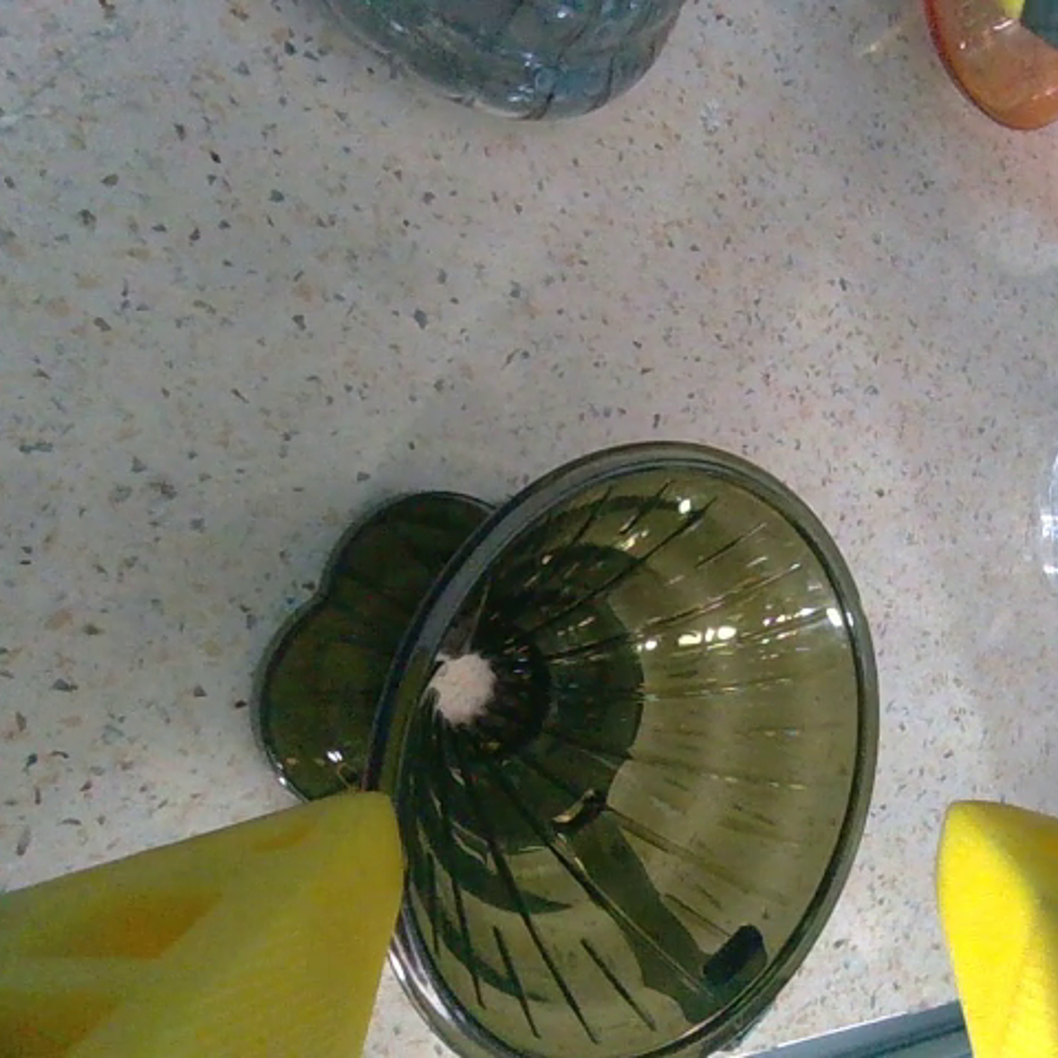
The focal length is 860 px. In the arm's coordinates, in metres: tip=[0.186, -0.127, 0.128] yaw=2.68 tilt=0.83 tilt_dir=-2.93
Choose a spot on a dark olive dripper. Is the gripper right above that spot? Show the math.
Dark olive dripper: at (635, 730)
Spot straight below the gripper: (322, 691)
Gap right in the picture ≈ 0.061 m
Gap up in the picture ≈ -0.012 m
Picture right, in the arm's axes = (cos(yaw), sin(yaw)) = (cos(2.68), sin(2.68)) = (-0.895, 0.445)
Picture up, in the arm's axes = (-sin(yaw), cos(yaw)) = (-0.445, -0.895)
Move = gap right × picture right + gap up × picture up = 0.061 × (-0.895, 0.445) + (-0.012) × (-0.445, -0.895) = (-0.049, 0.038) m
Goal = tip + move = (0.186, -0.127) + (-0.049, 0.038) = (0.137, -0.089) m
Distance to move = √((-0.049)² + 0.038²) = 0.062 m
Lined up (within 0.02 m)? 0.062 ≥ 0.02, so no
